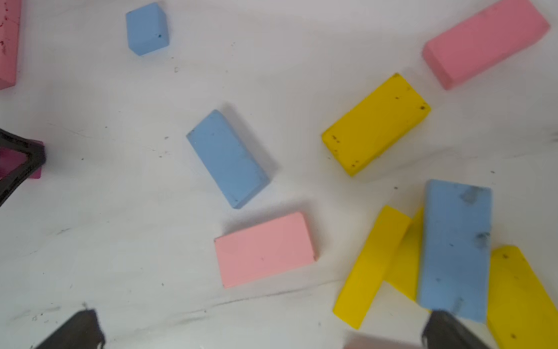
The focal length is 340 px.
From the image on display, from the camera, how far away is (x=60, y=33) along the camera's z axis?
28.9cm

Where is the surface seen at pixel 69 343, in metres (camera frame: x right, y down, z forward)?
(-0.052, 0.039, 0.084)

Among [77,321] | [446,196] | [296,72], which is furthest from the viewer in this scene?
[296,72]

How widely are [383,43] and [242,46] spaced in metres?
0.103

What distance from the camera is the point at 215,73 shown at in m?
0.252

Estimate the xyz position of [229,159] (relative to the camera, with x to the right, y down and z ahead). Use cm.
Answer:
(-3.4, -1.1, 22.4)

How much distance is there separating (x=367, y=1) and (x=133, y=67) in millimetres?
191

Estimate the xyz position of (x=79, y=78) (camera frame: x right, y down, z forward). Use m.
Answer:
(-0.175, -0.079, 0.277)

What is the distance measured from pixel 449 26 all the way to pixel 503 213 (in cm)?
11.5

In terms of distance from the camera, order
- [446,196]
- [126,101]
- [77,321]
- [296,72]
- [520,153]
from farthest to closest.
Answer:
1. [126,101]
2. [296,72]
3. [520,153]
4. [446,196]
5. [77,321]

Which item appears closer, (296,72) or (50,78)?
(296,72)

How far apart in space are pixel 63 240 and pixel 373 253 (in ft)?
0.752

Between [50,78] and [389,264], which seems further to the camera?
[50,78]

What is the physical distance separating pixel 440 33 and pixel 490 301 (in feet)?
0.501

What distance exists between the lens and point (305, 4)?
0.246 m

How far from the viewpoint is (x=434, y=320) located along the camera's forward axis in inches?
3.91

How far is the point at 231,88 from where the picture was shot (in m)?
0.247

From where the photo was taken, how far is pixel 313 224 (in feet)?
0.729

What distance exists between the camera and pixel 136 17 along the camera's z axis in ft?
0.844

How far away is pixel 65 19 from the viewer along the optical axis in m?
0.290

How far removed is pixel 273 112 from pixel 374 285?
0.400 ft

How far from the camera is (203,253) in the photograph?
234 millimetres

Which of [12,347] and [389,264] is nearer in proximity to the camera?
[389,264]
